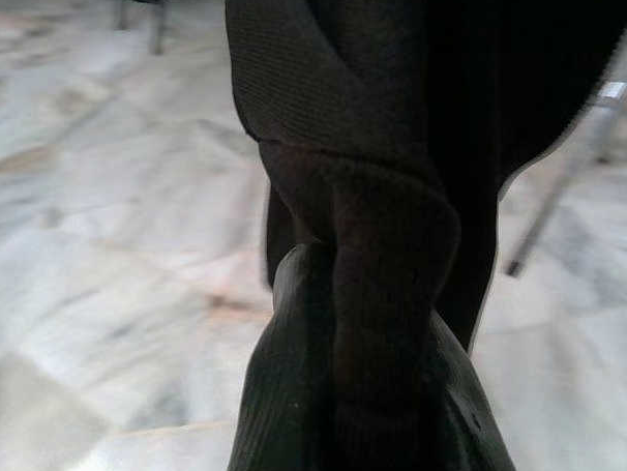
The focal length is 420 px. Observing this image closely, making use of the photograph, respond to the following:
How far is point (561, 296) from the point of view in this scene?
848 millimetres

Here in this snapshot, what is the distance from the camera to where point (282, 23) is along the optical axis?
6.5 centimetres

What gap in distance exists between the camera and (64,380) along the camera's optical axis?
32.96 inches

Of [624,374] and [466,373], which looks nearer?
[466,373]

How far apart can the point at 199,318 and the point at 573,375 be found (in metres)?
0.731

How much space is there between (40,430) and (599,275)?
113.6 cm

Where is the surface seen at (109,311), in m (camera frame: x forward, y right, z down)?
(0.918, -0.443, 0.165)

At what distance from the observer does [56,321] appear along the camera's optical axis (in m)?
0.918

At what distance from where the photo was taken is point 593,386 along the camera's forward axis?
2.496 feet

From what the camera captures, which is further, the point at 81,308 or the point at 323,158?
the point at 81,308

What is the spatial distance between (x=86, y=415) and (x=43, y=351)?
0.186m

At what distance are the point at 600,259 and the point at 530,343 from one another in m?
0.262

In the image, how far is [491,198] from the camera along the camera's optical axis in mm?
96

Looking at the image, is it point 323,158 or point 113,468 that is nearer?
point 323,158

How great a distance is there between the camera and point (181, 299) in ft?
3.011

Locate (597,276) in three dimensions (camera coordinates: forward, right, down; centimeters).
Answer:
(86.6, 58.7, 8.6)

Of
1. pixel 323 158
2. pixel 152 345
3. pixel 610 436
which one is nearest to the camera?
pixel 323 158

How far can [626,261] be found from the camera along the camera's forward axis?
2.893 feet

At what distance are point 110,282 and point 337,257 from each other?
1.022 metres

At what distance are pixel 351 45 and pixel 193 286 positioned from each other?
0.925m

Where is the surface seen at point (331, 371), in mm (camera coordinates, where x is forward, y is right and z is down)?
(61, 3, 20)

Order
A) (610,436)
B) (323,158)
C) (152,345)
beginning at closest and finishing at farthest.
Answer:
(323,158), (610,436), (152,345)

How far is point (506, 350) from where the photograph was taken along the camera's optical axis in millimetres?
802
